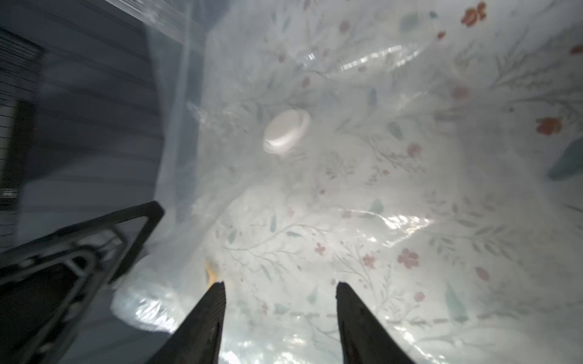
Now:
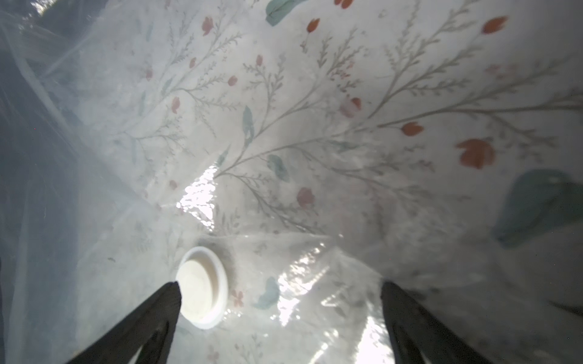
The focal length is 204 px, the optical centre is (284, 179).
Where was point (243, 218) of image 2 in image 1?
[358, 162]
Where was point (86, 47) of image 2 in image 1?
[216, 31]
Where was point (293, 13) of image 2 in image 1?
[424, 25]
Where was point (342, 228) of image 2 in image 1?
[440, 169]
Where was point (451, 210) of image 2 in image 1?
[524, 159]
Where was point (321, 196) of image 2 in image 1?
[427, 149]
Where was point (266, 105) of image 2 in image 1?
[390, 88]
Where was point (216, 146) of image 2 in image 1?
[341, 113]
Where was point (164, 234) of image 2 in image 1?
[285, 171]
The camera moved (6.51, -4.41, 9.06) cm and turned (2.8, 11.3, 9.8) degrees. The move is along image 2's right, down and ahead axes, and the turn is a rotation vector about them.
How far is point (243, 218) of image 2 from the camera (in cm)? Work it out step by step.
In image 1: (358, 162)
Lens distortion: small
With the camera's turn undone = (358, 162) rotated by (-2.8, -11.3, -9.8) degrees = (312, 164)
Parallax in x = 312 - 243 = 69 px
Pixels from centre = 312 - 284 = 28 px
Depth = (focal length * move right - pixels from centre * move ahead) / parallax = (204 * 6.51 - 28 * 9.06) / 69 = (1328.04 - 253.68) / 69 = 1074.36 / 69 = 15.6 cm
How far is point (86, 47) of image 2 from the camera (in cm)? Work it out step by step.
In image 1: (216, 31)
Lens distortion: small, but non-square pixels can throw off triangulation
Depth ~ 42.2 cm
